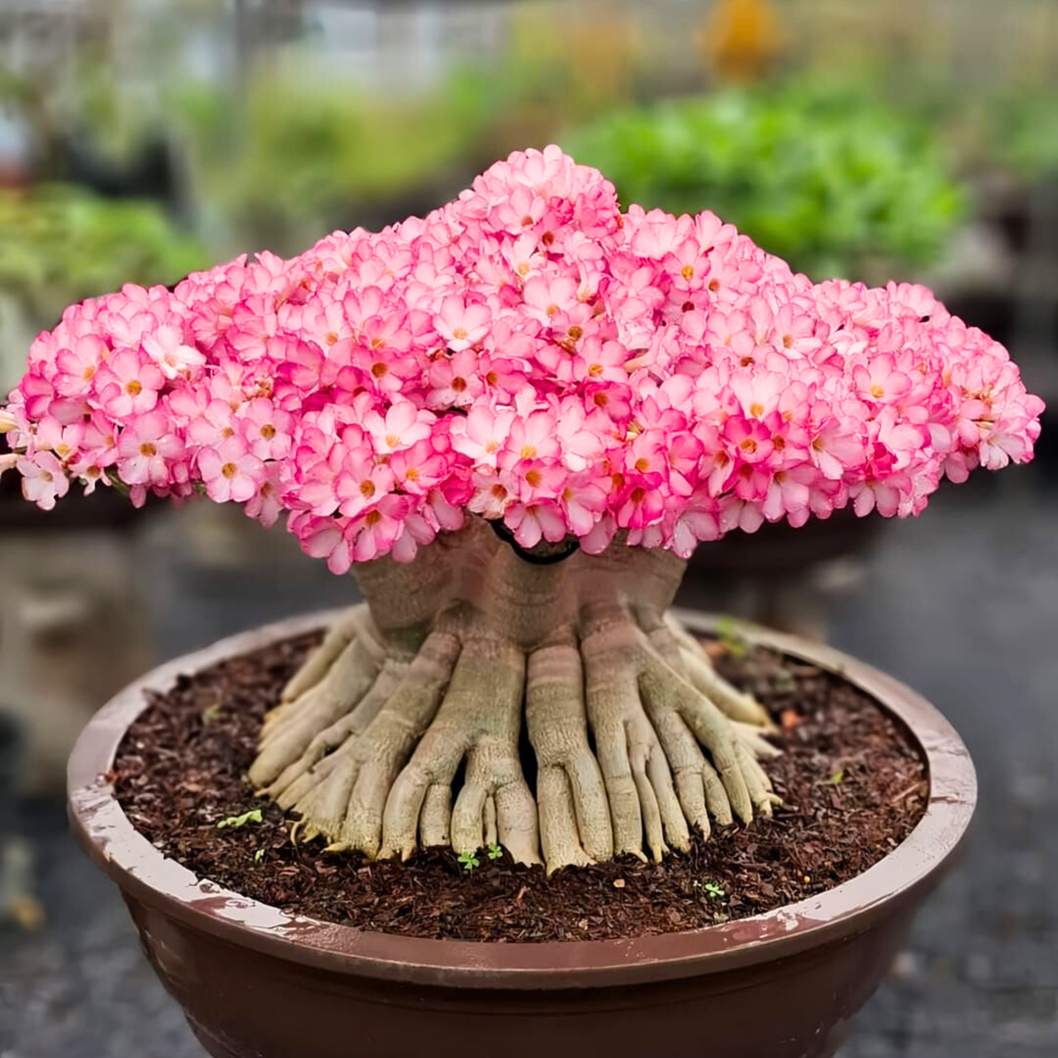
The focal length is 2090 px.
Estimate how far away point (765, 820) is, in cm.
137.8
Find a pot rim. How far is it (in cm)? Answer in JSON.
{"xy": [524, 960], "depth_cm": 118.9}
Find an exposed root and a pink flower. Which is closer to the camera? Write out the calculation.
Exposed root: pixel (470, 702), depth ≈ 136.8 cm
Pink flower: pixel (148, 450), depth ≈ 120.3 cm
Depths: 120.3 < 136.8
Closer: pink flower
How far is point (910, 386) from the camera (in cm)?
120.4
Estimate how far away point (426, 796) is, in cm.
134.8
